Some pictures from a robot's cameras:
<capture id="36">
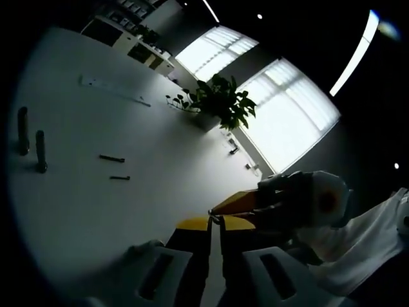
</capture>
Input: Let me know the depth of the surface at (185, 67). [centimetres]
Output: Around 304 cm.
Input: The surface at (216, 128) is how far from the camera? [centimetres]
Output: Around 121 cm.
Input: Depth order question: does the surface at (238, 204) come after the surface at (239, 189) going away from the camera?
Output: No.
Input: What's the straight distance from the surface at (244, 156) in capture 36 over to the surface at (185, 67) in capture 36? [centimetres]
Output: Around 293 cm.
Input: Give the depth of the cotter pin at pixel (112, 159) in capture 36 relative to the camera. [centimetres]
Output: Around 21 cm.
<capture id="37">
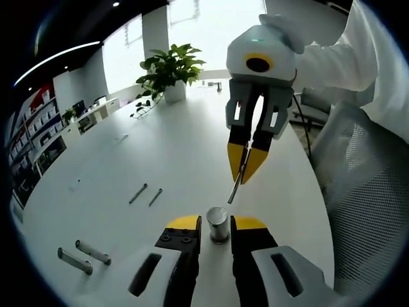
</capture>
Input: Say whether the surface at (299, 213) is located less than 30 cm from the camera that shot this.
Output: Yes.
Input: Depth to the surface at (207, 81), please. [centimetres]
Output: Around 130 cm.
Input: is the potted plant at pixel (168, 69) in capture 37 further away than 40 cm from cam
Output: Yes.
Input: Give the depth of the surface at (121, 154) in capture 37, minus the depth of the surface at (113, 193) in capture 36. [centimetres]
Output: 18 cm.
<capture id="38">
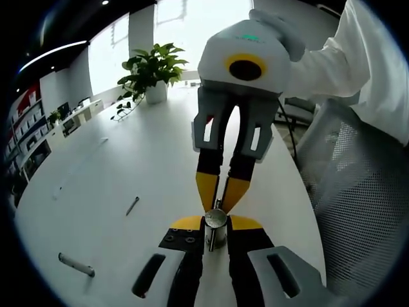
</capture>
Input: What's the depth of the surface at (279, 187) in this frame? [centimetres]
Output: Around 20 cm.
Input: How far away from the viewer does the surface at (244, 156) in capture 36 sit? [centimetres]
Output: Around 147 cm.
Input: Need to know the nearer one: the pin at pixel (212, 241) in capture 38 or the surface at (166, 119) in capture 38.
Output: The pin at pixel (212, 241) in capture 38.
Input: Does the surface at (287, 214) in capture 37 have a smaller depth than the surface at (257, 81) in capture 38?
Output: No.
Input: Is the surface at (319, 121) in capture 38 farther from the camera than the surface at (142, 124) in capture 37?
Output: No.
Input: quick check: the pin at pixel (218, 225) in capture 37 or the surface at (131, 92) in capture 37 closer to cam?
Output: The pin at pixel (218, 225) in capture 37.
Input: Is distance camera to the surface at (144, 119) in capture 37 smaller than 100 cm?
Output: Yes.
